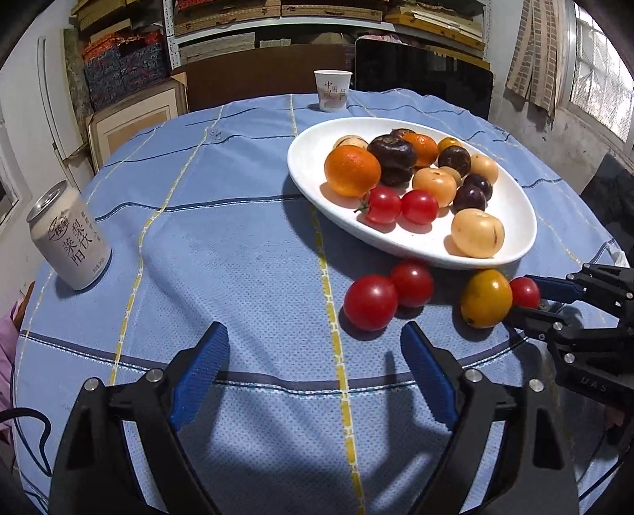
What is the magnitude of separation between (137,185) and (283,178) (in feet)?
0.671

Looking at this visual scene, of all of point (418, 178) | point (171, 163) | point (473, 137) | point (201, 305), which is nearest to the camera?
point (201, 305)

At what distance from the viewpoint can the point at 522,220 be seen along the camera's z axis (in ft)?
0.579

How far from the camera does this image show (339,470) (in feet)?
0.284

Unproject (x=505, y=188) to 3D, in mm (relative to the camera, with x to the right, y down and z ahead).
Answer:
(221, -82, 218)

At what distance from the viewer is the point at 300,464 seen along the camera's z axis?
0.292 feet

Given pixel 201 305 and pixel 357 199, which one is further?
pixel 357 199

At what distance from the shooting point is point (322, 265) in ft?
0.571

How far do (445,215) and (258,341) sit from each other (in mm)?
186

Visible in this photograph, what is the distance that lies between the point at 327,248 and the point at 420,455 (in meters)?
0.153

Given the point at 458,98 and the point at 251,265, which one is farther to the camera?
the point at 458,98

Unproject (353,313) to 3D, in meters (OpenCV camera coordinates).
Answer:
(0.020, 0.030, 0.130)

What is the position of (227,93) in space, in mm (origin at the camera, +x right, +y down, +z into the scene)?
(-448, -830, 987)

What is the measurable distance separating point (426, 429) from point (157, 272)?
8.33 inches

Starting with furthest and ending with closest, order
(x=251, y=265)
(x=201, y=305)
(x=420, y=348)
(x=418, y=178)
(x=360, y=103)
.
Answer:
1. (x=360, y=103)
2. (x=418, y=178)
3. (x=251, y=265)
4. (x=201, y=305)
5. (x=420, y=348)

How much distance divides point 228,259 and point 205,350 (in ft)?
0.320

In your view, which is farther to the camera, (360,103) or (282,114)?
(360,103)

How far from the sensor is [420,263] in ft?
0.459

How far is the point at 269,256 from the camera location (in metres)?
0.179

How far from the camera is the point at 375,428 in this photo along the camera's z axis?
4.05 inches

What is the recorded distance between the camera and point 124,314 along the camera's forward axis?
0.142 meters

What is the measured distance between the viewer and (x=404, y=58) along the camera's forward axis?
1.932 metres

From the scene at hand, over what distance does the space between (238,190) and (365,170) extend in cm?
12.8
